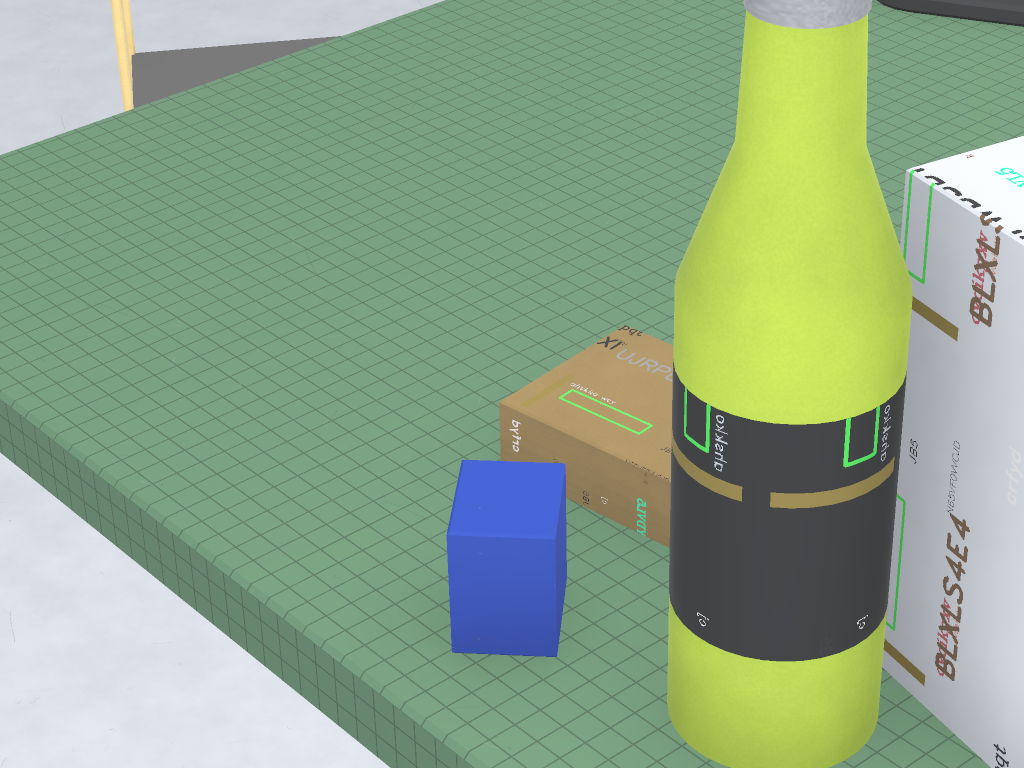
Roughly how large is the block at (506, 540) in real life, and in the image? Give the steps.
True span ~ 5.7 cm
Opposite edges: (506, 461), (506, 654)
Apparent span = 654 - 461 = 193 px
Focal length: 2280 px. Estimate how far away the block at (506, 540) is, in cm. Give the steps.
Distance from the camera = focal length * true span / apparent span = 2280 * 5.7 / 193 = 67.3 cm
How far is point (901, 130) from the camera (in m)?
0.965
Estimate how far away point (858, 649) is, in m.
0.612
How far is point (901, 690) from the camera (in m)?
0.655
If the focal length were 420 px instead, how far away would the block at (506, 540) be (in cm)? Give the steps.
Distance from the camera = focal length * true span / apparent span = 420 * 5.7 / 193 = 12.4 cm
